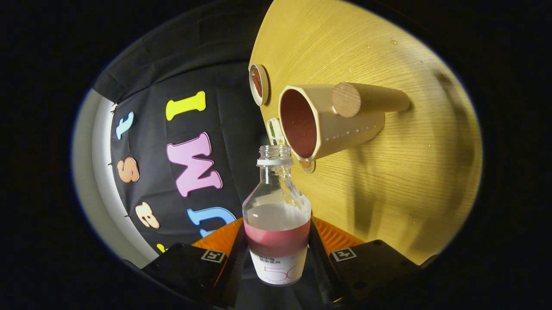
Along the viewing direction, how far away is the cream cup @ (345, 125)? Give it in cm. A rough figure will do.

11 cm

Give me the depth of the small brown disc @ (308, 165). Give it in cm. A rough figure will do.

37 cm

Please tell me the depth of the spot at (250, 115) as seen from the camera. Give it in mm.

757 mm

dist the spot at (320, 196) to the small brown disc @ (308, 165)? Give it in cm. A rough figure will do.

10 cm

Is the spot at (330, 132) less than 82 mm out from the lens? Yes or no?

no

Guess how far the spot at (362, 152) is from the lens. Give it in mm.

194 mm

